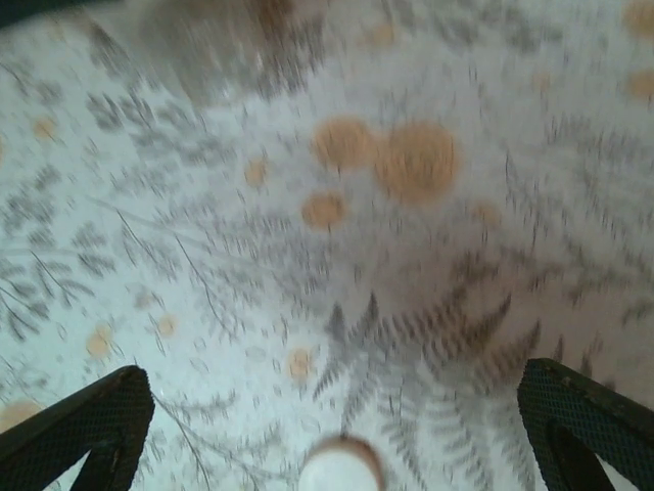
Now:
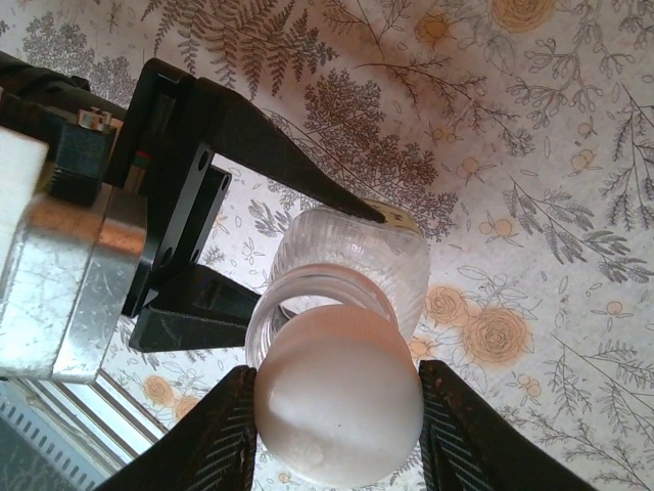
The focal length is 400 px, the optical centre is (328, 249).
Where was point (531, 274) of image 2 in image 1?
[432, 74]
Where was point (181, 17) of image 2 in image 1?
out of view
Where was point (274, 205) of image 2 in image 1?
[117, 93]
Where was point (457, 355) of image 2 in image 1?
[378, 202]
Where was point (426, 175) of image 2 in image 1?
[283, 9]
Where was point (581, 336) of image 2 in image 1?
[519, 125]
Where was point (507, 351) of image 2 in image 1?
[438, 175]
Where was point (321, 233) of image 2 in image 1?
out of view
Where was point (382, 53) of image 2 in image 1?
out of view
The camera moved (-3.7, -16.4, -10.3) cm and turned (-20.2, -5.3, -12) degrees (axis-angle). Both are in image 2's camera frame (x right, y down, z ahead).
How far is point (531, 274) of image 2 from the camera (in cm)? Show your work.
In image 1: (432, 74)
Lens distortion: small
Corrected for the turn = (432, 74) rotated by (20.2, 5.3, 12) degrees = (569, -104)
Parallax in y = -104 − 274 = -378 px
Pixels from centre = -104 − 249 = -353 px
Depth = (focal length × move down − pixels from centre × move ahead) ÷ parallax = (400 × (-16.4) − (-353) × (-10.3)) ÷ (-378) = (-6560 − 3635.9) ÷ (-378) = -10195.9 ÷ (-378) = 27.0 cm
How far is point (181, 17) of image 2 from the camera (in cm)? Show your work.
In image 1: out of view, so can't triangulate
Estimated depth ≈ 29.7 cm
